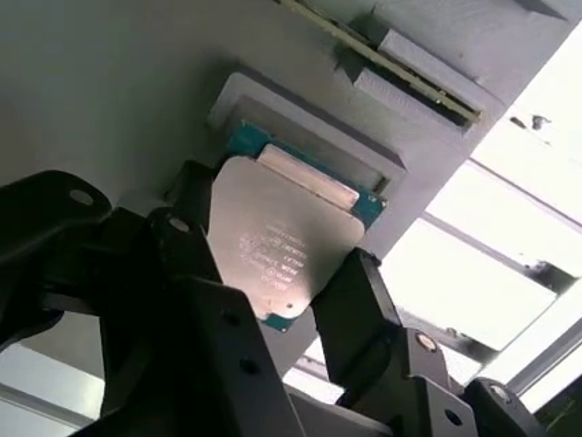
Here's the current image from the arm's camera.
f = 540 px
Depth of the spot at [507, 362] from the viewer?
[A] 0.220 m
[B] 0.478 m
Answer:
[A]
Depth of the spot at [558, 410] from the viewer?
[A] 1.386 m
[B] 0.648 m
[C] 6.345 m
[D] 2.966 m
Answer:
[A]
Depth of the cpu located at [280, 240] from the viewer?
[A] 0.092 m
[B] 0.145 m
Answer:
[B]
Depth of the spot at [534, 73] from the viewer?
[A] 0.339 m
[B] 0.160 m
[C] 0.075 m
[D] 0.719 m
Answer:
[B]
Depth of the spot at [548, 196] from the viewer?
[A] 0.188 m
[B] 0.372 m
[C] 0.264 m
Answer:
[A]
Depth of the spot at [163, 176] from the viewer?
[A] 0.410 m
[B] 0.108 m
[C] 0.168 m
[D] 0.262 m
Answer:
[C]
